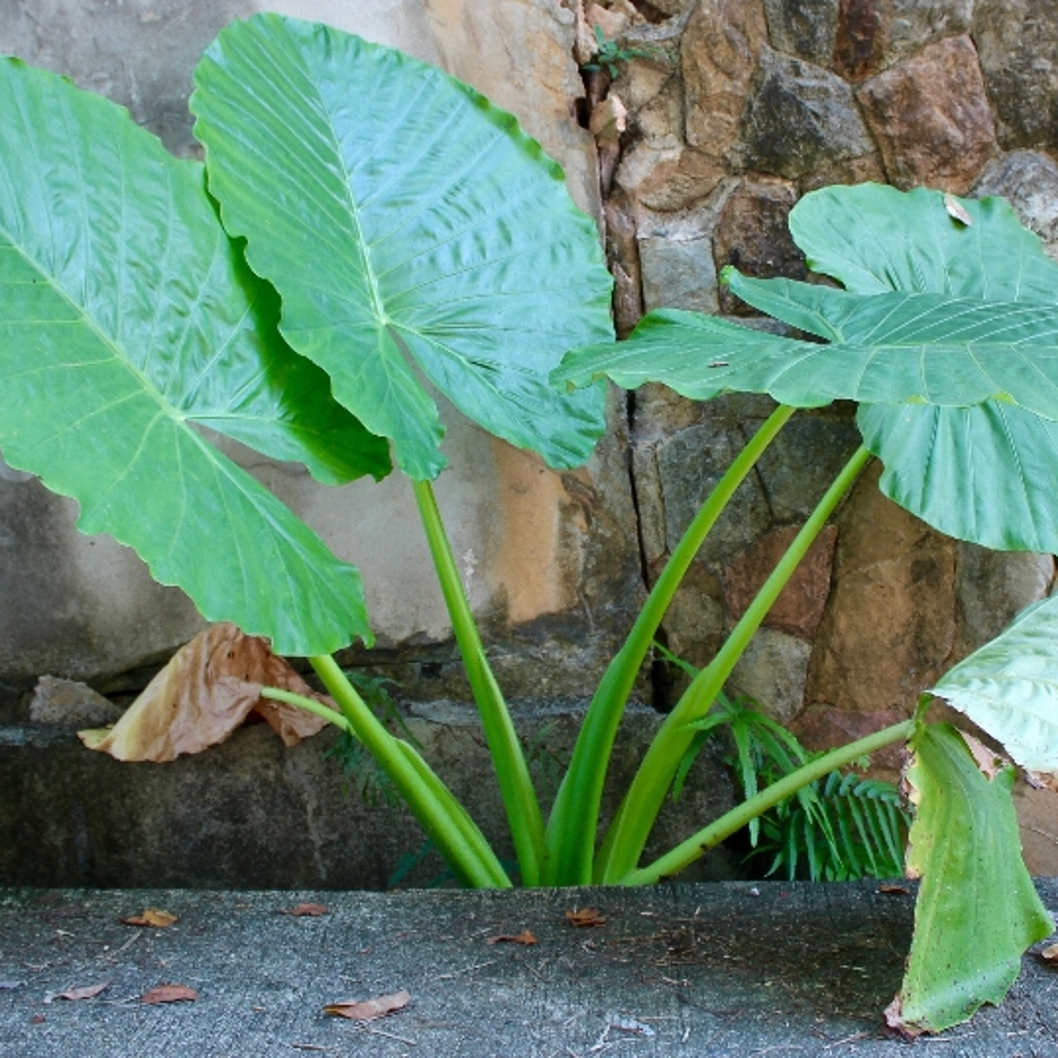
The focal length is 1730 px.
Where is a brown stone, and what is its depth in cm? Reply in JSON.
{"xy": [885, 608], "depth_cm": 161.5}
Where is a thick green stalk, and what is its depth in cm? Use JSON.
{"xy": [622, 679], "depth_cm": 141.2}
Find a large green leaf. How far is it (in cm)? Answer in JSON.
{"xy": [87, 321], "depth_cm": 127.8}
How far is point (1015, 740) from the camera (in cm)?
116.5
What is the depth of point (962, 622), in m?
1.621
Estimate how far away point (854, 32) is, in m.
1.608
